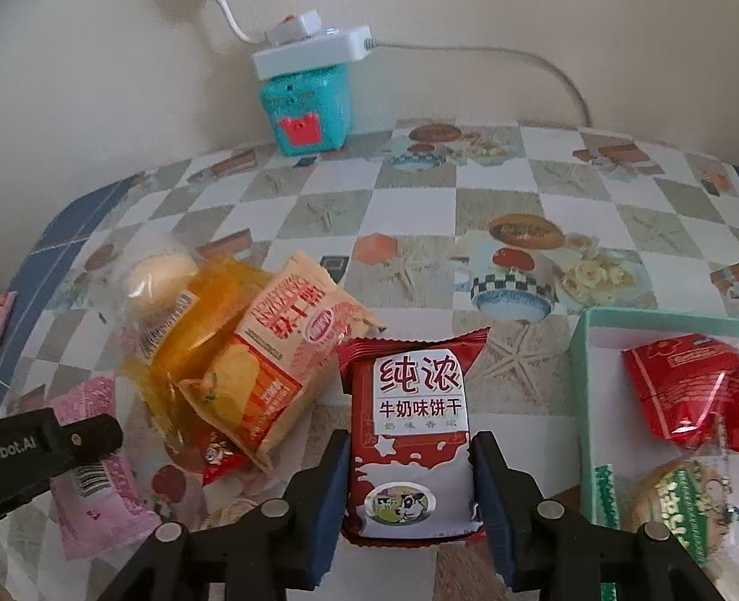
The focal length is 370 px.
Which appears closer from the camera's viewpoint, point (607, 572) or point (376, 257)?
point (607, 572)

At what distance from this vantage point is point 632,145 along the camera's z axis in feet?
0.98

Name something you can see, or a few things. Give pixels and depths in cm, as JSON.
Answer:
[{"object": "red-and-white milk biscuit packet", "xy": [411, 417], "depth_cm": 11.4}, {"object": "orange-red chip bag", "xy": [277, 357], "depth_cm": 16.5}, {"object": "teal-rimmed white tray", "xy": [586, 352], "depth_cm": 13.7}, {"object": "teal toy box", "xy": [306, 108], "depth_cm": 32.1}, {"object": "red packet", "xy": [693, 393], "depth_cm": 10.3}, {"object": "checked cloth", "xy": [520, 202], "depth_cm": 25.9}]

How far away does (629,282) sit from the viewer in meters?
0.19

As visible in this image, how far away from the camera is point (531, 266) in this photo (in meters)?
0.21

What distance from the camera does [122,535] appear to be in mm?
108

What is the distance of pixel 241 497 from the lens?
15.3 centimetres

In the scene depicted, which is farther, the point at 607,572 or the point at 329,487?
the point at 329,487

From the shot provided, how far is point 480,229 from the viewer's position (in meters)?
0.24

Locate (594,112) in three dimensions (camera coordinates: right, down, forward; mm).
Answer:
(251, -231, 327)

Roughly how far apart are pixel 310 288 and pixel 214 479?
107 millimetres

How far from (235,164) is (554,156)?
34.7 centimetres

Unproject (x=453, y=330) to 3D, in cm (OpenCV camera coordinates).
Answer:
(4.5, 1.6, 19.4)

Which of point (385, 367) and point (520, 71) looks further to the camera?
point (520, 71)

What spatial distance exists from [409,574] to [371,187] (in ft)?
0.90

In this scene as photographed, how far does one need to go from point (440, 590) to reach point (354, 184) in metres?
0.29

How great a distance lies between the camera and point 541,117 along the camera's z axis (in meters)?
0.35

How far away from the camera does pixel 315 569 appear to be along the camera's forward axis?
0.198 ft
